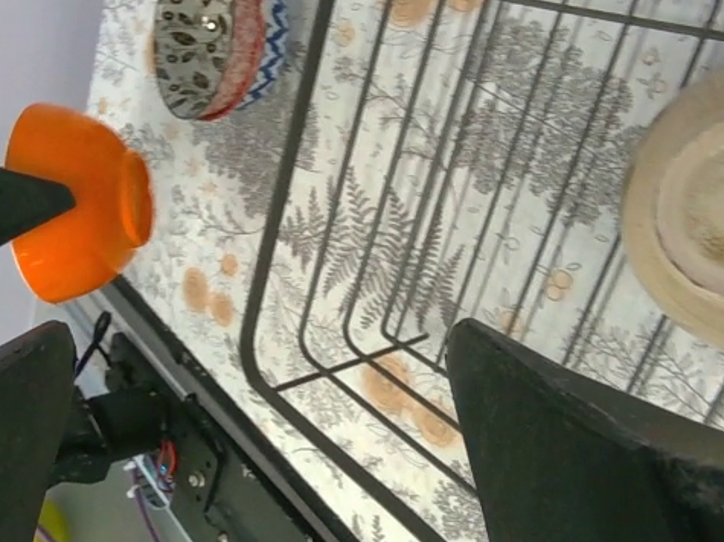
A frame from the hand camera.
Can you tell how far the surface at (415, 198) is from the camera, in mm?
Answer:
About 401 millimetres.
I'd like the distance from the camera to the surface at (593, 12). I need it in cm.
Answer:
The camera is 30.0 centimetres from the surface at (593, 12).
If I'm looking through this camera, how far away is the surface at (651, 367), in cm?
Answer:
32.4 centimetres or so.
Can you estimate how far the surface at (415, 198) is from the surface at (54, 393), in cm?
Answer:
Somewhere around 29.8 centimetres.
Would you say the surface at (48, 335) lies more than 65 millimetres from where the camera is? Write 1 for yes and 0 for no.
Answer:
1
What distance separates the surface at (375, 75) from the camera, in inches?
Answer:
Roughly 16.2 inches from the viewpoint.
